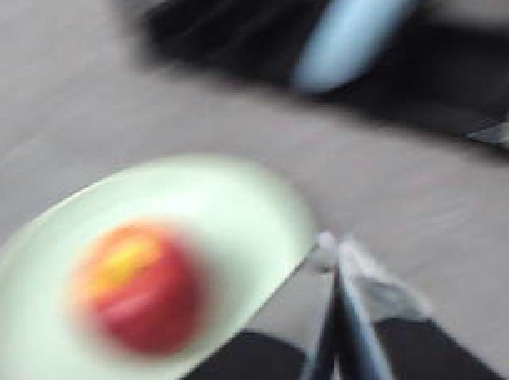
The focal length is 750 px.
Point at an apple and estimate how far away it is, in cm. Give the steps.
Position in the image: (137, 284)
Endpoints: (96, 241), (191, 335)
Apparent size = √((191 - 96)² + (335 - 241)²) = 134 px
Physical size ≈ 7.4 cm
Depth = focal length × physical size / apparent size = 750 × 7.4 / 134 = 41.4 cm
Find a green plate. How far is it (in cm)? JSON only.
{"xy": [15, 347], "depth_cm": 44.8}
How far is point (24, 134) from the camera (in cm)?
58.4
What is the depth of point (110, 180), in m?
0.53
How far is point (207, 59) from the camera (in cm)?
58.9
